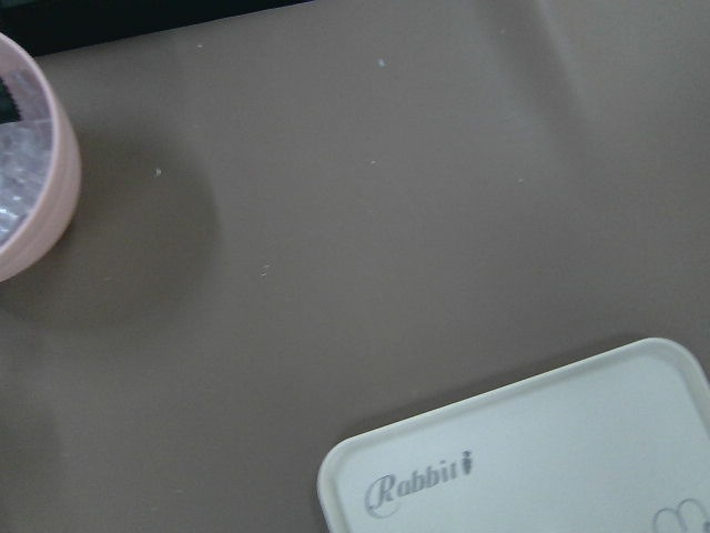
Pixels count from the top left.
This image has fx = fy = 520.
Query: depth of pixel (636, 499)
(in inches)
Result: 14.9 inches.
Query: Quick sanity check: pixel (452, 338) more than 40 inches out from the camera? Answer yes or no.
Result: No.
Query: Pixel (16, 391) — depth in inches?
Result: 15.5 inches.
